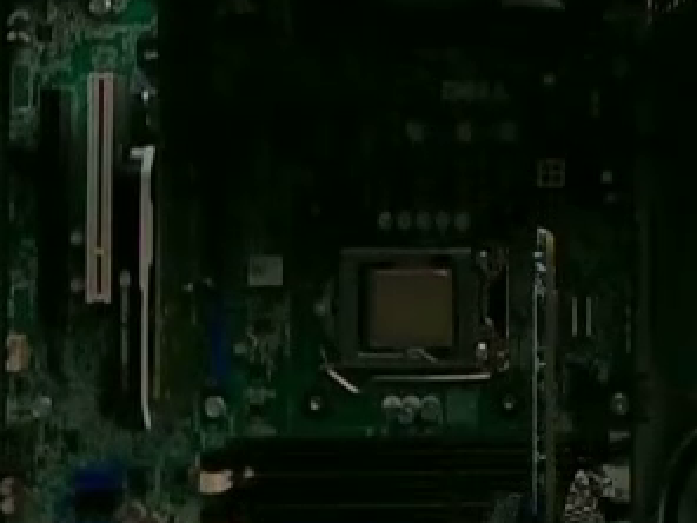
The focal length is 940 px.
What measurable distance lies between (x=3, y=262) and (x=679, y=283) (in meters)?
0.258

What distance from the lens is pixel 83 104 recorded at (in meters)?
0.374

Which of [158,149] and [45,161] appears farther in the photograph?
[45,161]

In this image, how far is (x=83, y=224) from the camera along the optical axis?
37.0 centimetres

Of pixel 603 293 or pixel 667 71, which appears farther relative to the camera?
pixel 603 293

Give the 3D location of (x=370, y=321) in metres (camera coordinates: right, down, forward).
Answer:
(0.009, 0.023, 0.365)

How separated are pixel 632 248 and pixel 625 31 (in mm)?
86

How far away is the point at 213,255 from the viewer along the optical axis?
0.356 metres

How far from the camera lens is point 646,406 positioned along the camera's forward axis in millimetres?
369

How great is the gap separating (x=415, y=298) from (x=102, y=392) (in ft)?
0.416

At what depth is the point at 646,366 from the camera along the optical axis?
36.7cm

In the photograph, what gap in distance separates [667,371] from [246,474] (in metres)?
0.169

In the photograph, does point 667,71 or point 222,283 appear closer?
point 667,71

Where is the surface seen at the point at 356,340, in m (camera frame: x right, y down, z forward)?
(0.004, 0.030, 0.367)

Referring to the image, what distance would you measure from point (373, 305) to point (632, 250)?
4.07 inches

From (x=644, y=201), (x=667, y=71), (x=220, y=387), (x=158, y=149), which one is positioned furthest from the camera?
(x=220, y=387)

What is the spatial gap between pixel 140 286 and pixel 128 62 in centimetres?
10.9

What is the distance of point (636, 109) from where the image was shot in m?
0.353

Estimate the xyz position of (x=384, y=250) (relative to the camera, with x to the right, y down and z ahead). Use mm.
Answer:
(15, -4, 362)

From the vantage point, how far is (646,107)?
13.90 inches

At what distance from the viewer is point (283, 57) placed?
366mm

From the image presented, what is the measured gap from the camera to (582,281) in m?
0.361

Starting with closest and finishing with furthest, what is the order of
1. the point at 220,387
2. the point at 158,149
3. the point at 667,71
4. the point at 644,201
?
the point at 158,149
the point at 667,71
the point at 644,201
the point at 220,387
